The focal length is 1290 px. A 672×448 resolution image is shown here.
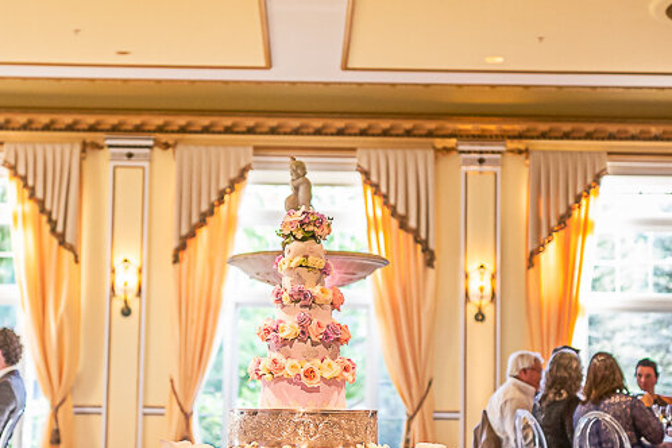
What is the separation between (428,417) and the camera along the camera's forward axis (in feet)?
39.3

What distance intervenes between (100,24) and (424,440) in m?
4.98

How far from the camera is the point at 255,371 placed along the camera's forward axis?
18.1 feet

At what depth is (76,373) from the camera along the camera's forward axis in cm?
1199

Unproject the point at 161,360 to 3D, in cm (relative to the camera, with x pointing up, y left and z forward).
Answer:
(-128, 164, 1206)

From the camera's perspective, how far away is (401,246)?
1219 cm

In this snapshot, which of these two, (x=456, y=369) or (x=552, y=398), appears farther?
(x=456, y=369)

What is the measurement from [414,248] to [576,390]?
150 inches

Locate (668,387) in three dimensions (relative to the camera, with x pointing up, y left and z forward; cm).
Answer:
(-158, -321, 1254)

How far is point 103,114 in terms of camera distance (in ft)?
40.3

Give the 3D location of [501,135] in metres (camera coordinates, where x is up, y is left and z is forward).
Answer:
(0.84, -1.56, 12.31)

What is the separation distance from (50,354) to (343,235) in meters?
3.03

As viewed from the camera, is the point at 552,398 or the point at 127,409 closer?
the point at 552,398

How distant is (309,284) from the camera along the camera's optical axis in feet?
18.1

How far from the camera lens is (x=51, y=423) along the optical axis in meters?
11.8

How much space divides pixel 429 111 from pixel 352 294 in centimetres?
194

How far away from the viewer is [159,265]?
40.1ft

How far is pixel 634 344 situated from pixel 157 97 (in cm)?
516

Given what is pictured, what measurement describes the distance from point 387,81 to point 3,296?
4.30m

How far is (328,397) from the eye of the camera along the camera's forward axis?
540 centimetres

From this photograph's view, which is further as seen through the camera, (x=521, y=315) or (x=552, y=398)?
(x=521, y=315)
